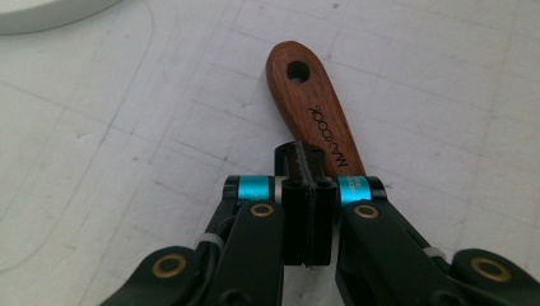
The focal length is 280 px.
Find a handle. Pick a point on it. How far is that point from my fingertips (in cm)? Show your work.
Where the fingertips would meet: at (293, 171), depth ≈ 11.4 cm
Handle: at (301, 87), depth ≈ 11.2 cm
Forward = object depth - fingertip depth = 11.2 - 11.4 = -0.2 cm
Right of the fingertips ≈ 0.3 cm
Down from the fingertips ≈ -3.4 cm
Distance = √(forward² + right² + down²) = √((-0.2)² + 0.3² + (-3.4)²) = 3.4 cm
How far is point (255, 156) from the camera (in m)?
0.115
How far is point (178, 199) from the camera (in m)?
0.113
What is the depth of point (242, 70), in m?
0.124
